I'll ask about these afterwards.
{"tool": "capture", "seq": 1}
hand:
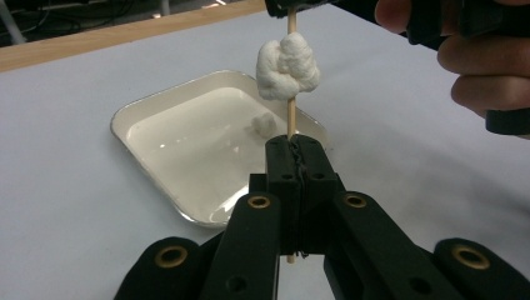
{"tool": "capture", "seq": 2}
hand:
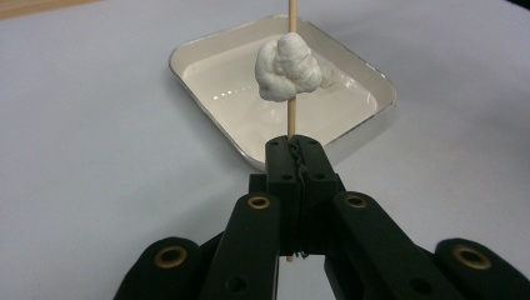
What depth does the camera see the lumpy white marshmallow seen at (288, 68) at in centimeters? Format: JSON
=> {"estimate_cm": 11.4}
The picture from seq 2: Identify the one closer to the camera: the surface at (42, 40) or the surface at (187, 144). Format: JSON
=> {"estimate": "surface at (187, 144)"}
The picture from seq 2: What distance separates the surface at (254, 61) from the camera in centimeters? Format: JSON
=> {"estimate_cm": 25.7}
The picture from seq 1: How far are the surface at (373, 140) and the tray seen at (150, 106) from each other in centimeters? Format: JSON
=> {"estimate_cm": 22.4}
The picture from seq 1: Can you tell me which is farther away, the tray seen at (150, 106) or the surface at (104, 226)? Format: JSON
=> {"estimate": "tray seen at (150, 106)"}
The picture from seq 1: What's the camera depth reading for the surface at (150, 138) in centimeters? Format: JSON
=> {"estimate_cm": 24.1}
